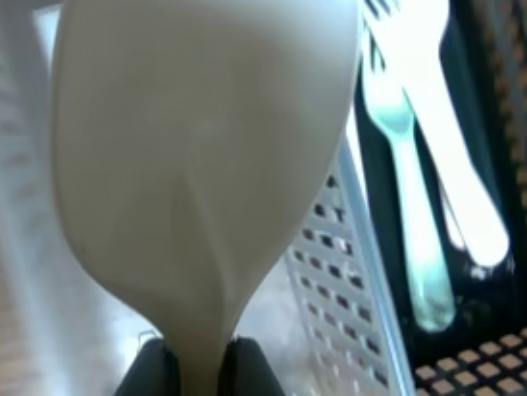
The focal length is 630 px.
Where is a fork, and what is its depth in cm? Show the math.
Position in the image: (389, 110)
Edges: (373, 37), (440, 329)
Apparent span = sqrt((440 - 373)^2 + (329 - 37)^2) = 300 px
Actual span ≈ 15.3 cm
Depth = focal length * actual span / apparent span = 630 * 15.3 / 300 = 32.1 cm
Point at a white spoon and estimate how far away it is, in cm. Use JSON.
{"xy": [410, 33], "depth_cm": 31.3}
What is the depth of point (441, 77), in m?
0.32
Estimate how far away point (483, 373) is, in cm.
29.2
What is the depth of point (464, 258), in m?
0.33
